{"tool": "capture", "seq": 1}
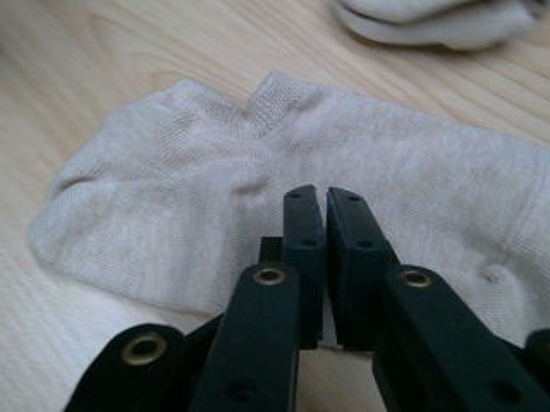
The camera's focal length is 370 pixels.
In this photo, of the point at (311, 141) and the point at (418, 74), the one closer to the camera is the point at (311, 141).
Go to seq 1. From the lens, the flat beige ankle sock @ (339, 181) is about 10.5 cm away.
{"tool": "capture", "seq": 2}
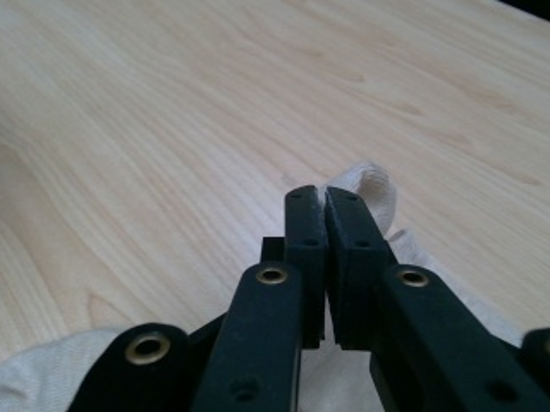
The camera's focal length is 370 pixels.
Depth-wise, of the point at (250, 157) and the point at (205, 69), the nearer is the point at (250, 157).
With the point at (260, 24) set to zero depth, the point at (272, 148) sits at -9.3 cm.
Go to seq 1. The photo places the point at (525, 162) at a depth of 11.5 cm.
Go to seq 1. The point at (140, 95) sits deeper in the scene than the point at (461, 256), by 3.2 cm.
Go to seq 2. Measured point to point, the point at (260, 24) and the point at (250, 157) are 15.9 cm apart.
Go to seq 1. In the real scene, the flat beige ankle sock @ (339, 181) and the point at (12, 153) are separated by 11.2 cm, point to point.
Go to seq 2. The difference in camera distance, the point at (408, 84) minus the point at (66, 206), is 8.4 cm.
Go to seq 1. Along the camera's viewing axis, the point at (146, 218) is 11.3 cm out.
